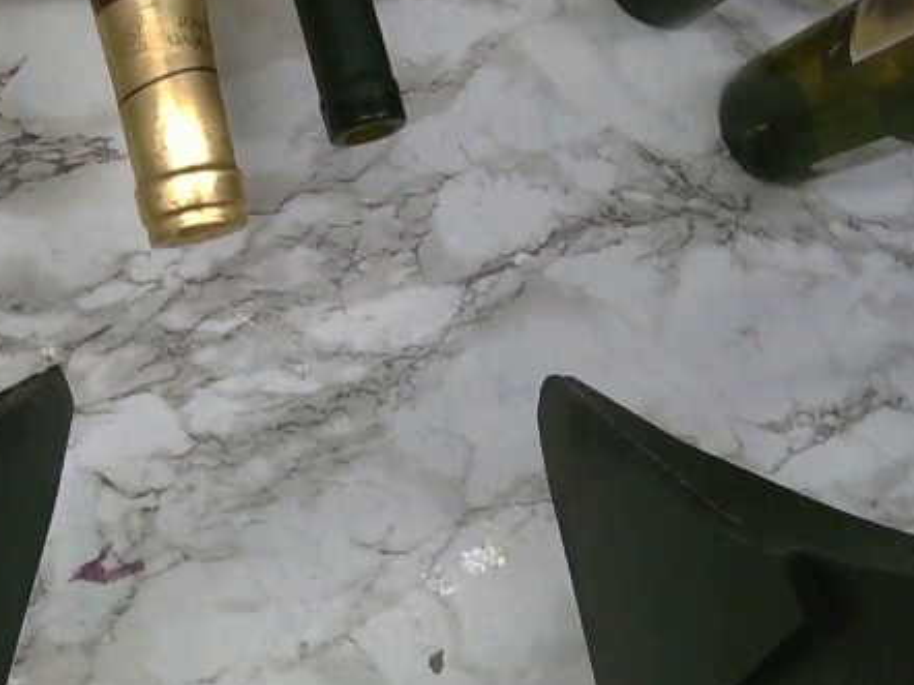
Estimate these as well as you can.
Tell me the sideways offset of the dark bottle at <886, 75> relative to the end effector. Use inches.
right by 9.7 inches

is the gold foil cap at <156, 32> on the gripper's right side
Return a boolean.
false

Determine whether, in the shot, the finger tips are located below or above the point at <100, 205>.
below

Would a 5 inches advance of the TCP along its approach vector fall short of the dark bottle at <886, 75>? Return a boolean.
true

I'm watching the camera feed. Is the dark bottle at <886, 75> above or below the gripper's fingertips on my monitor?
above

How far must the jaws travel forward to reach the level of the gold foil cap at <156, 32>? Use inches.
4.1 inches

